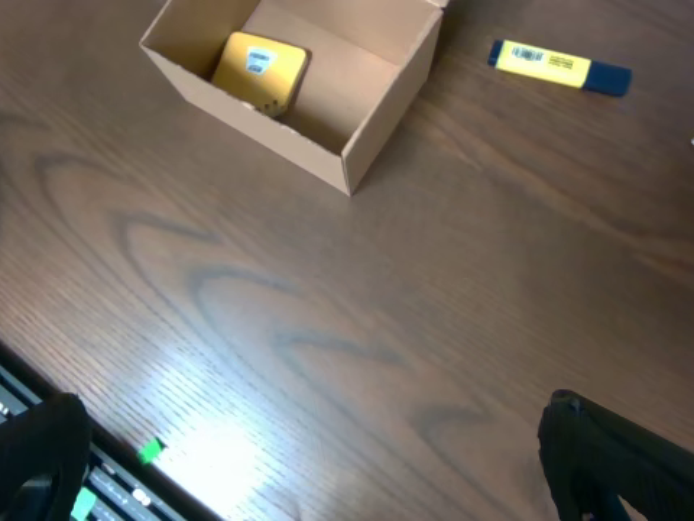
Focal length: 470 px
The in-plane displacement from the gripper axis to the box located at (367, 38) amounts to 0.051 m right and 0.077 m up.
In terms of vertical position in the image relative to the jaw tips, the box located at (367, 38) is further up.
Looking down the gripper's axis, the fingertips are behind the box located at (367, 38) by 0.395 m.
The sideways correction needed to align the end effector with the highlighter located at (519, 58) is 0.184 m right.
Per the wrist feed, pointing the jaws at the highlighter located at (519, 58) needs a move up.
